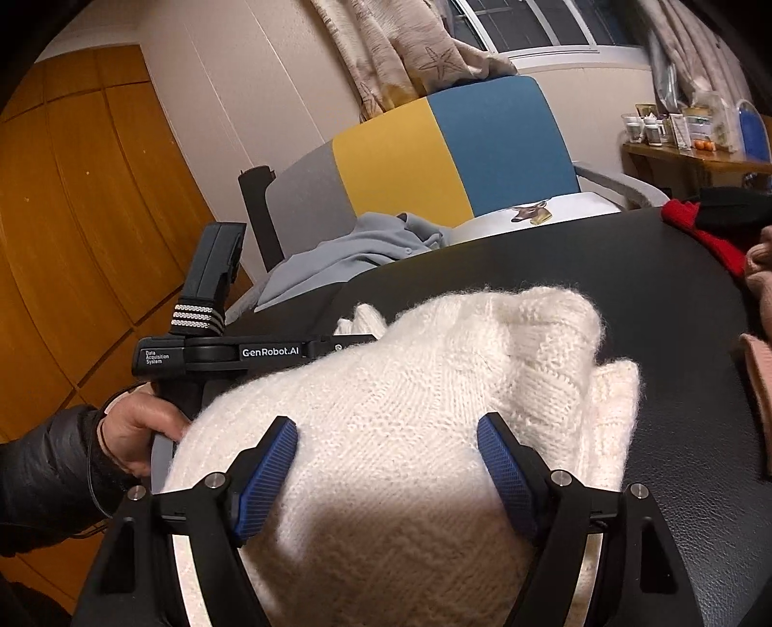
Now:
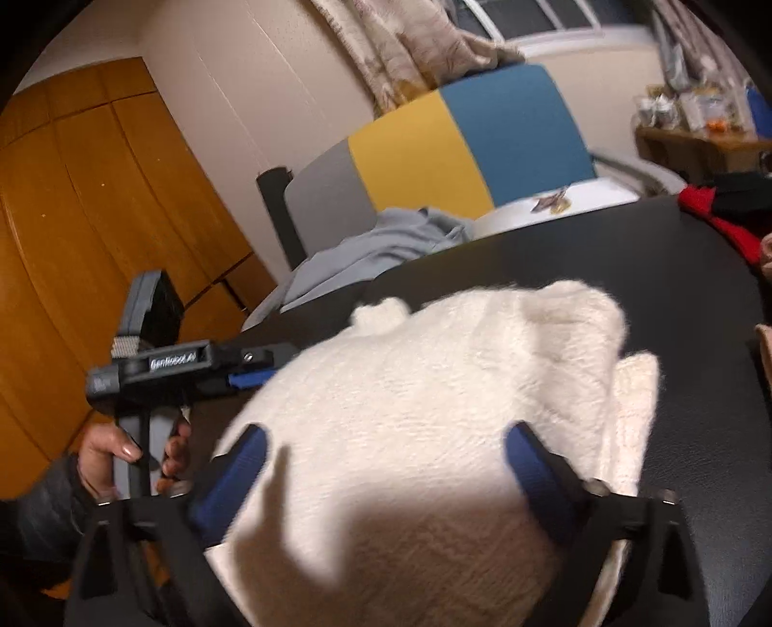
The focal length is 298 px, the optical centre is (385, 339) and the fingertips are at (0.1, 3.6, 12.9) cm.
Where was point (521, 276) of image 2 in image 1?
[497, 283]
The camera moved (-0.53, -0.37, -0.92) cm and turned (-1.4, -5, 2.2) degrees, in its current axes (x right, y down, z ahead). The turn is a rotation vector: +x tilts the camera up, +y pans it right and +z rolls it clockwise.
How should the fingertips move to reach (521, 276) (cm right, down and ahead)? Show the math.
Same point in image 1: (497, 283)
Lens distortion: small
Without the rotation = (497, 283) rotated by (1.4, 5, -2.2) degrees = (526, 268)
Disparity in y = 268 − 276 = -8 px, too small to triangulate
Depth by eye ≈ 28.2 cm
Right of the camera ≈ 14.2 cm
Down from the camera ≈ -6.5 cm
Offset = (right, down, depth) − fingertips = (14.2, -6.5, 28.2) − (0.1, 3.6, 12.9) = (14.1, -10.1, 15.3) cm
If I closed now, would that point be between the fingertips? no
